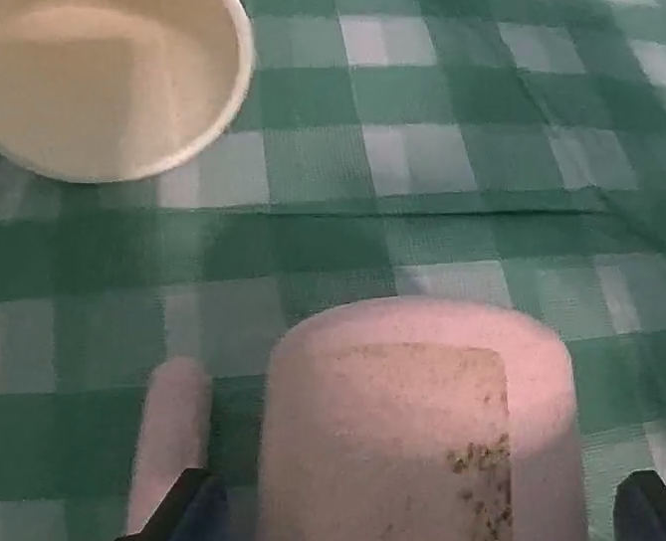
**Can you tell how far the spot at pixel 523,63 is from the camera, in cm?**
23.5

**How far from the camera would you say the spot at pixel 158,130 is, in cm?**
19.4

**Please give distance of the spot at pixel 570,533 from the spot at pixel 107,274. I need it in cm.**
14.6

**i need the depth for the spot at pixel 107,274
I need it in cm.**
17.9

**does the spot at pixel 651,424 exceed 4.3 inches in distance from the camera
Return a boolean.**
True

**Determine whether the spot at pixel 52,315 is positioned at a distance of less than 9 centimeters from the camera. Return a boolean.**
False

